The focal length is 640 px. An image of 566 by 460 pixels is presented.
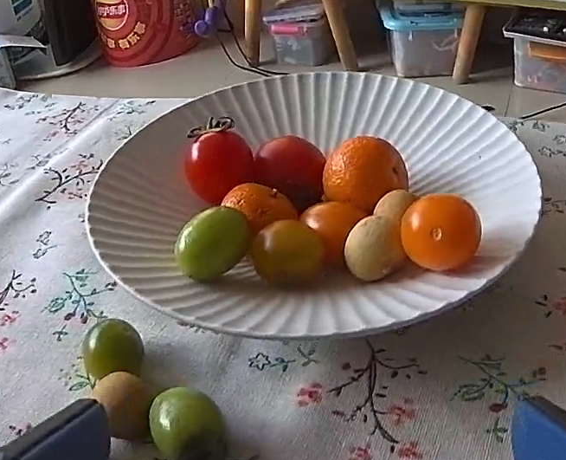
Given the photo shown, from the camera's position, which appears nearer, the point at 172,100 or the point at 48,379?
the point at 48,379

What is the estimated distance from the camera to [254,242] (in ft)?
0.89

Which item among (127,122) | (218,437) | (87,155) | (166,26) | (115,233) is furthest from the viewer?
(166,26)

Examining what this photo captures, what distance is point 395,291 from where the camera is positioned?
0.25 m

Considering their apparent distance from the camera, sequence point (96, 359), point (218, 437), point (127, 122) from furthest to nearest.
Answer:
1. point (127, 122)
2. point (96, 359)
3. point (218, 437)

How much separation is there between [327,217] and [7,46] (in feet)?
4.70

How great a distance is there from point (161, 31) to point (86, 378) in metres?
1.28

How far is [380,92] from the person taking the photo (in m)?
0.36

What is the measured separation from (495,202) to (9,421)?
0.773ft

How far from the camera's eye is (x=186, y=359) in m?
0.26

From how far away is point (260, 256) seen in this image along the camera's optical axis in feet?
0.87

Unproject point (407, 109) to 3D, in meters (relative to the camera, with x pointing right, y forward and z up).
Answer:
(0.069, 0.351, 0.067)

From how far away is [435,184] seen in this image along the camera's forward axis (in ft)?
1.03

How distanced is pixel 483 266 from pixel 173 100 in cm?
30.6

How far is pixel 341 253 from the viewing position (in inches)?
10.86

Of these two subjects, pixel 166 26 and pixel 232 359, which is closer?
pixel 232 359

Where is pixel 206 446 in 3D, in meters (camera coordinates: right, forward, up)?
(-0.027, 0.212, -0.074)

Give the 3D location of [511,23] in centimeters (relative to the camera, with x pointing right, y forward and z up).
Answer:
(41.2, 108.0, 37.8)

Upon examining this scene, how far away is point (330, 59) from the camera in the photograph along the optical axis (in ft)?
4.32

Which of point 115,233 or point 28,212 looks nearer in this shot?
point 115,233

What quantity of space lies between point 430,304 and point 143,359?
0.12 meters

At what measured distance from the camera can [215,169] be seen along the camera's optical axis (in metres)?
0.30

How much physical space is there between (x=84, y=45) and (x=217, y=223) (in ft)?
4.60
